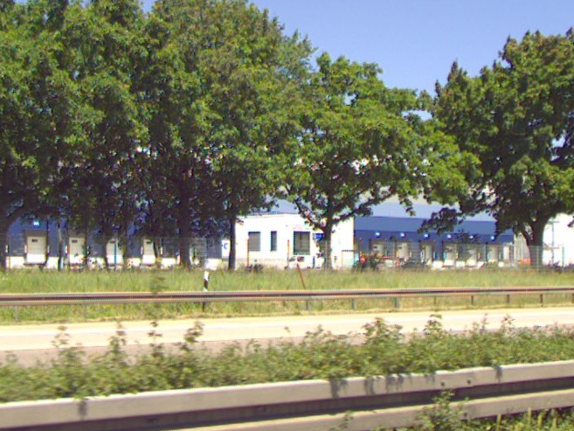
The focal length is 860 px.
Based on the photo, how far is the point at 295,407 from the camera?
4607mm

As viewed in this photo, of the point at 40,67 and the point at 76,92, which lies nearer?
the point at 40,67

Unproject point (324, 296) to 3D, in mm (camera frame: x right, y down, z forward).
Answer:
(1200, 2650, 29578)

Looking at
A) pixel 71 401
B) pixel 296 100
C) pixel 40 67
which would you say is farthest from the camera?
pixel 296 100

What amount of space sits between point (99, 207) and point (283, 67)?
42.3 feet

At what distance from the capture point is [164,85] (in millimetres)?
36544

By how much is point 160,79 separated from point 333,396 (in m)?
33.1

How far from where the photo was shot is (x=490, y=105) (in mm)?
59578

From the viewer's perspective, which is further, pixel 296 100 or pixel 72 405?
pixel 296 100

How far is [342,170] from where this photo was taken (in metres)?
48.9

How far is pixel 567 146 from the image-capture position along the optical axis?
6309 centimetres

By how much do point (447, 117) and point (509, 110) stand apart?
3977mm

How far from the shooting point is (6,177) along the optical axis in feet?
129

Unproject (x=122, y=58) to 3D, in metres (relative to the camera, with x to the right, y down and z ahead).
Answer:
(-7.16, -6.55, 36.87)

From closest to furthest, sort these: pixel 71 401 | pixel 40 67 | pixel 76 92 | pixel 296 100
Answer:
pixel 71 401 < pixel 40 67 < pixel 76 92 < pixel 296 100

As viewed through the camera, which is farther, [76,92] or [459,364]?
[76,92]

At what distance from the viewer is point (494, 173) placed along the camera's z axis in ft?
194

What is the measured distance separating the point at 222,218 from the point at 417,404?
5158 centimetres

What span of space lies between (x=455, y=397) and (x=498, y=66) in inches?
2323

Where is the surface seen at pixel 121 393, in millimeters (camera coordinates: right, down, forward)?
(-774, 798, 3916)

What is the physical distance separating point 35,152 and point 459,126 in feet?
115

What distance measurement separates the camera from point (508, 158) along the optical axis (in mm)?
57592

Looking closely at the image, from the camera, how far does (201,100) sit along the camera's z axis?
40280 millimetres
